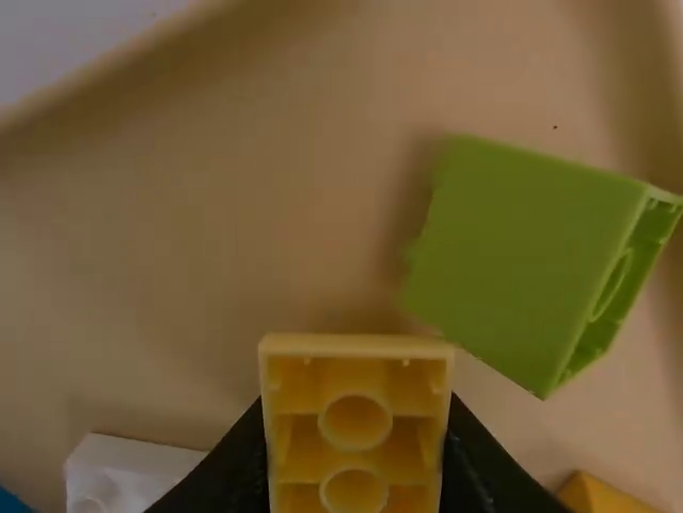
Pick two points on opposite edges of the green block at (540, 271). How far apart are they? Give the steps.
Real span ≈ 4.3 cm
Edges: (422, 228), (631, 304)
Span in pixels = sqrt((631 - 422)^2 + (304 - 228)^2) = 222 px
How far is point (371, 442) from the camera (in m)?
0.072
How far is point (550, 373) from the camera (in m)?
0.061
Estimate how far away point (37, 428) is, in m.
0.109
